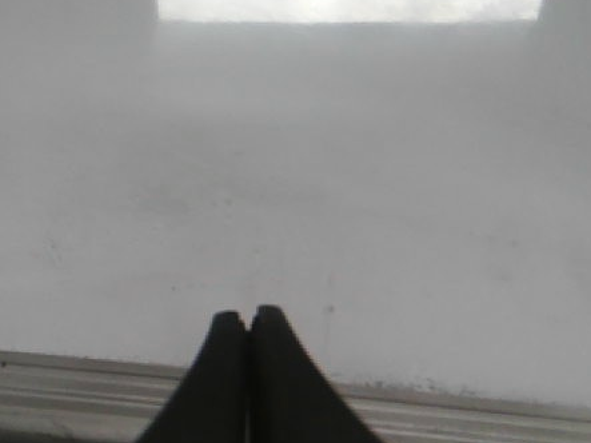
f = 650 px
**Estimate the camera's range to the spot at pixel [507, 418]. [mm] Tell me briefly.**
179 mm.

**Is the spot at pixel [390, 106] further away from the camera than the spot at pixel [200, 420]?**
yes

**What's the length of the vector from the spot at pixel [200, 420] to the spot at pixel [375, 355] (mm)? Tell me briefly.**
Close to 97 mm.

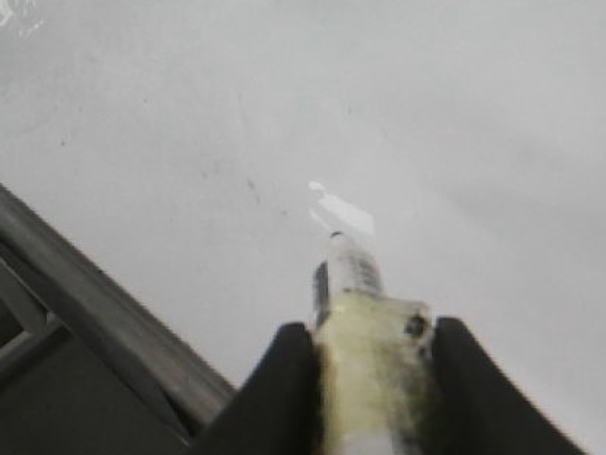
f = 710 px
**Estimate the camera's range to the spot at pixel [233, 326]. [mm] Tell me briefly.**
295 mm.

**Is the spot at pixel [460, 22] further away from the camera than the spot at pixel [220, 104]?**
no

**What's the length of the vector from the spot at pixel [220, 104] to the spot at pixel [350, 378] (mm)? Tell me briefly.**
Close to 231 mm.

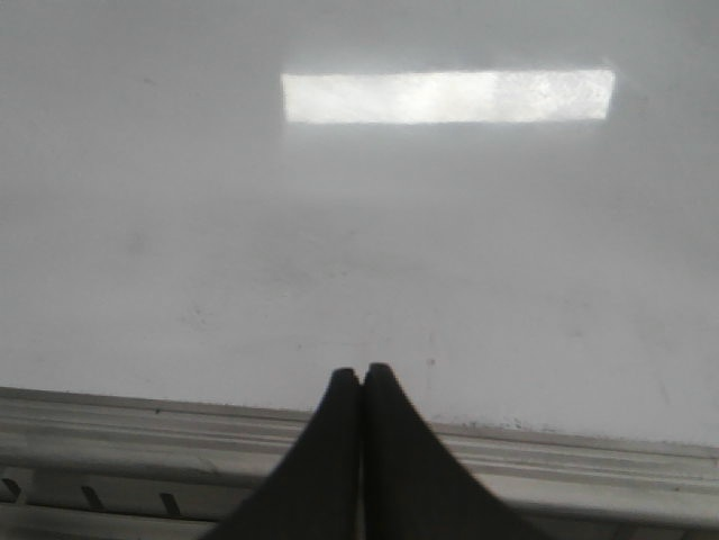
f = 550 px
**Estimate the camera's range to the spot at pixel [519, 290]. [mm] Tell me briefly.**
170 mm.

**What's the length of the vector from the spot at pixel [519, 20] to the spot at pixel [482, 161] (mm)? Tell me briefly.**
Close to 49 mm.

